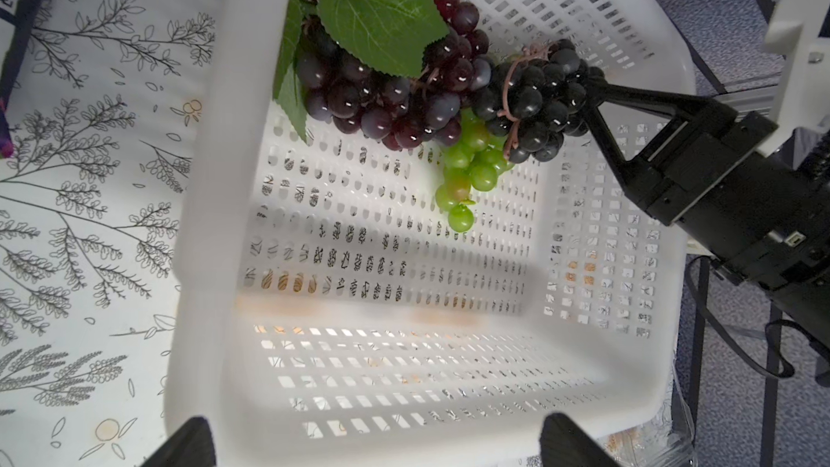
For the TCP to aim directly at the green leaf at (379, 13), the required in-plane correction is 0.4 cm to the right and 8.2 cm up.
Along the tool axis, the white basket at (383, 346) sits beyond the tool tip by 10.7 cm.
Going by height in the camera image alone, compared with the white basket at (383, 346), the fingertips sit lower.
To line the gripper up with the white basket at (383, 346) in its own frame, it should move 0.7 cm to the right and 8.1 cm down.
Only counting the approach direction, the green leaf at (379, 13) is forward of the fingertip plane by 14.7 cm.
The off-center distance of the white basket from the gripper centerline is 0.7 cm to the right.
